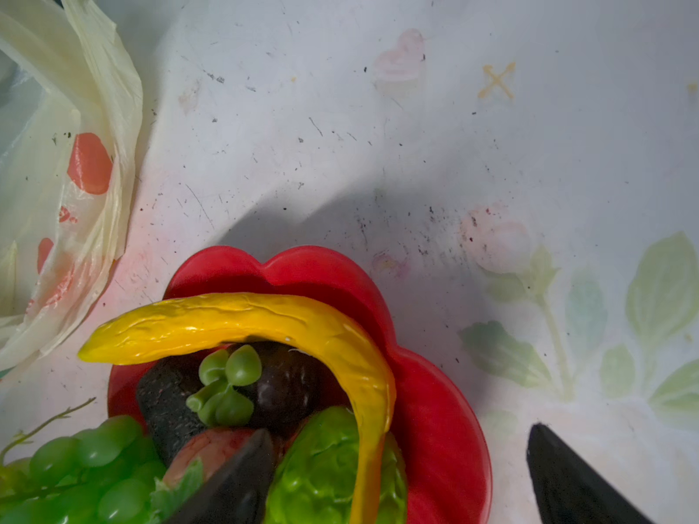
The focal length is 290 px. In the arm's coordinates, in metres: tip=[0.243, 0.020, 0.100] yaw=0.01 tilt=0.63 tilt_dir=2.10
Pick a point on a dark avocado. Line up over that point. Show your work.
Dark avocado: at (166, 399)
Spot straight below the gripper: (429, 393)
Gap right in the image ≈ -0.158 m
Gap up in the image ≈ -0.016 m
Image right, in the arm's axes = (cos(yaw), sin(yaw)) = (cos(0.01), sin(0.01)) = (1.000, 0.010)
Image up, in the arm's axes = (-sin(yaw), cos(yaw)) = (-0.010, 1.000)
Move = gap right * image right + gap up * image up = -0.158 * (1.000, 0.010) + (-0.016) * (-0.010, 1.000) = (-0.158, -0.018) m
Goal = tip + move = (0.243, 0.020) + (-0.158, -0.018) = (0.085, 0.002) m
Distance to move = sqrt((-0.158)^2 + (-0.018)^2) = 0.159 m
Lined up to begin with (within 0.02 m)? 0.159 >= 0.02, so no
